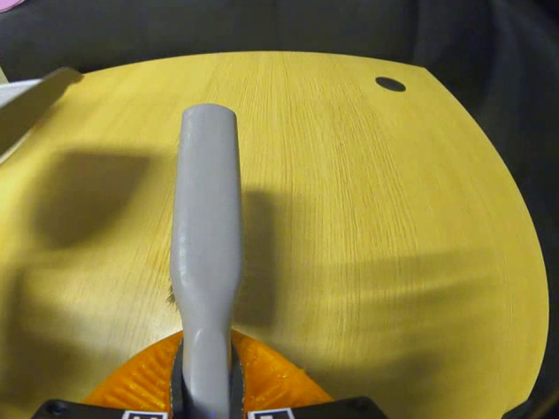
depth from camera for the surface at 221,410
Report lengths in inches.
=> It's about 3.1 inches away.
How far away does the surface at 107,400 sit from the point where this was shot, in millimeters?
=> I'd say 63 millimeters.
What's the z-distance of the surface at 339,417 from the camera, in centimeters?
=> Approximately 6.4 centimeters.
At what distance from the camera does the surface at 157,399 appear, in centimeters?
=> Maybe 7.1 centimeters.
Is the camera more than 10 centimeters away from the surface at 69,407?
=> no
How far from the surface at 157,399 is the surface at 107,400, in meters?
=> Around 0.018 meters, point to point.
